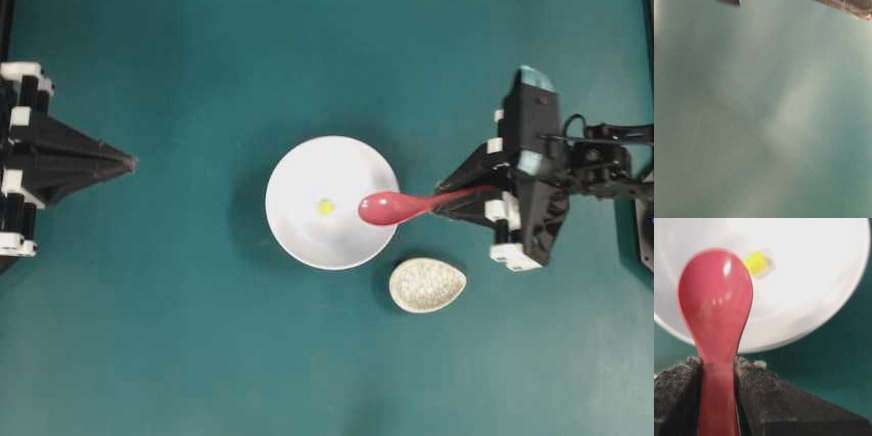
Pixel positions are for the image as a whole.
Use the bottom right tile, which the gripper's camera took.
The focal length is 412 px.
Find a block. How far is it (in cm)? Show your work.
Position in the image: (757, 262)
Endpoints: (750, 255), (762, 271)
Size in the image = √((762 - 750)² + (271 - 255)²) = 20 px
Real size ≈ 1.5 cm
Distance from the camera = focal length · real size / size in the image = 412 · 1.5 / 20 = 30.9 cm
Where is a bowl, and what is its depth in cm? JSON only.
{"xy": [811, 270], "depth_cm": 29.8}
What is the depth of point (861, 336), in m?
0.300
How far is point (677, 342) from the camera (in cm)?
32.4
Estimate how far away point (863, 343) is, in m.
0.298
